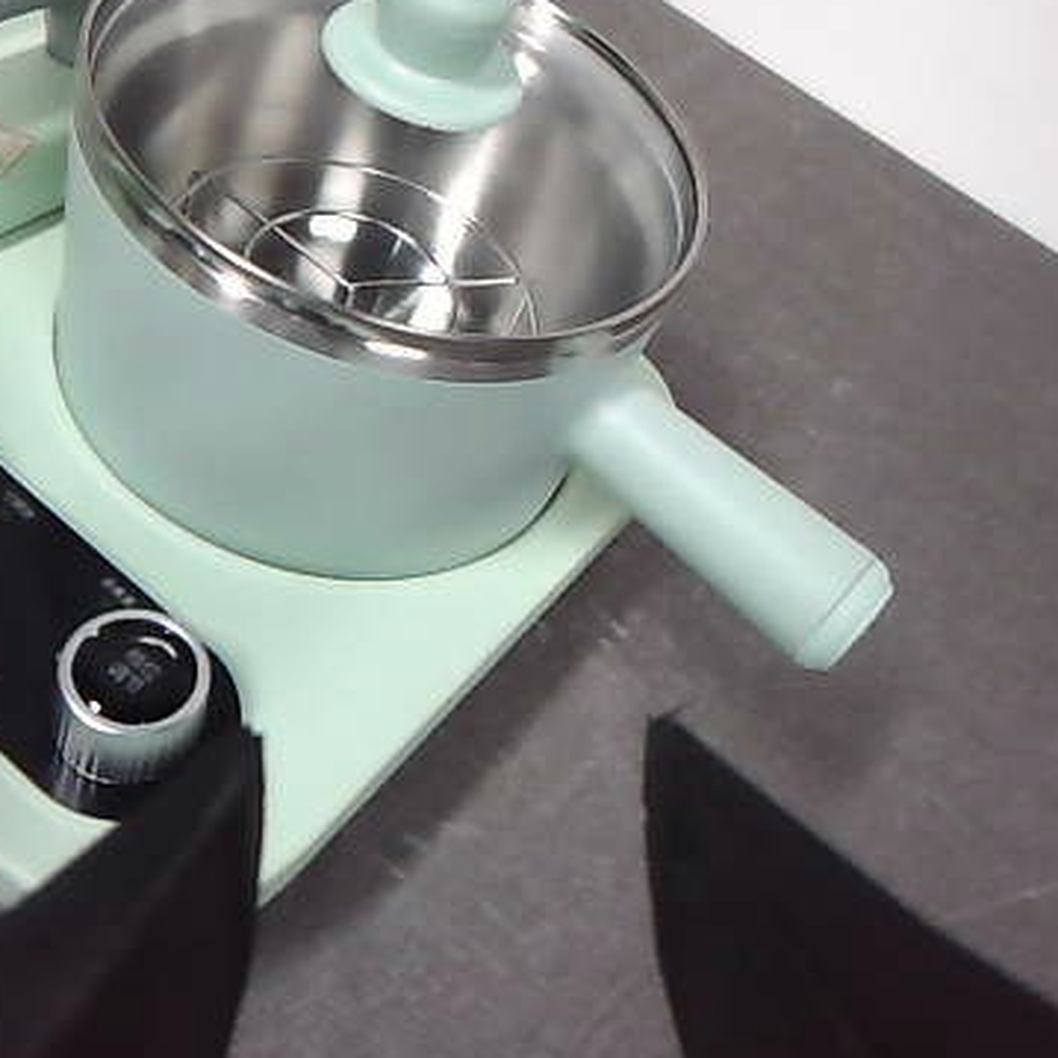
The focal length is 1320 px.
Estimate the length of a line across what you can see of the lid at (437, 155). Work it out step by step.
Real span ~ 15.8 cm
Edge pixels: (80, 139), (695, 167)
Apparent span = sqrt((695 - 80)**2 + (167 - 139)**2) = 616 px
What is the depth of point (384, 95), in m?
0.302
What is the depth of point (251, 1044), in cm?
31.9
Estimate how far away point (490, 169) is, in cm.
38.3
